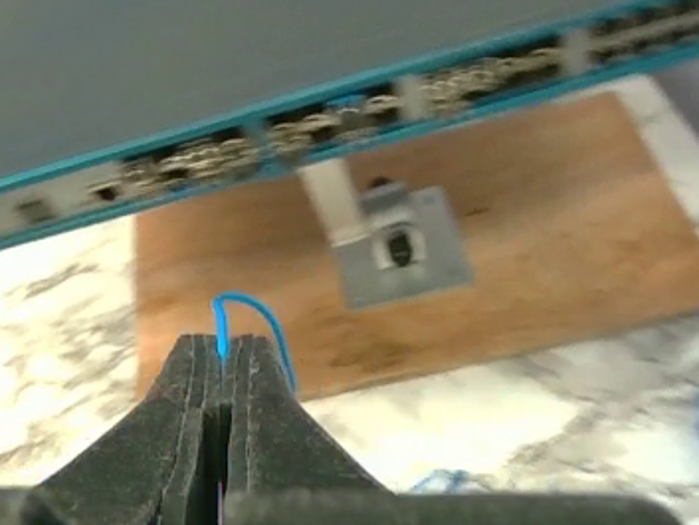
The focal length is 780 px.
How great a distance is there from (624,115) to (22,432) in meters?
0.564

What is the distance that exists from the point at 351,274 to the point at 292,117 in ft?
1.015

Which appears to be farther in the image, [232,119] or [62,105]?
[62,105]

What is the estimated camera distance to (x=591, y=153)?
0.665 meters

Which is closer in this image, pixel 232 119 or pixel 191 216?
pixel 232 119

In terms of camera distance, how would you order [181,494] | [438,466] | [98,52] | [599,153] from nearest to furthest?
[181,494] → [98,52] → [438,466] → [599,153]

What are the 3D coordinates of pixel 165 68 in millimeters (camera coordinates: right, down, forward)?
(-84, -88, 345)

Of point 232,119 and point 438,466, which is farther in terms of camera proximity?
point 438,466

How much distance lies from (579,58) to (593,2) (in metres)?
0.024

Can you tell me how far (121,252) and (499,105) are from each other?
17.56 inches

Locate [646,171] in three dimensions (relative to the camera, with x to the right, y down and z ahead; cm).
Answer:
(23.5, -7.3, 64.9)

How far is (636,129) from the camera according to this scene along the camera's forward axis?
67.4 centimetres

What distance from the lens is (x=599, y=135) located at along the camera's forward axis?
0.675 meters

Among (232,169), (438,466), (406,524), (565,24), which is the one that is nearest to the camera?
(406,524)

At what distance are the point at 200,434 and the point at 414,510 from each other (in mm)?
64

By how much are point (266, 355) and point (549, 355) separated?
1.580 ft

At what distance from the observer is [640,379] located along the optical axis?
564 mm

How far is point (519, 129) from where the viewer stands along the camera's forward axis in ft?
2.261

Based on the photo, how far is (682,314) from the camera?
0.581 meters

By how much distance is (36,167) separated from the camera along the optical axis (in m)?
0.327

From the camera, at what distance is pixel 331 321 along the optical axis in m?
0.605

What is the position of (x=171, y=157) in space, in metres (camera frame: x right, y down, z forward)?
(-0.077, -0.045, 0.329)

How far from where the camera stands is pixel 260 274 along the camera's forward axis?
25.17 inches
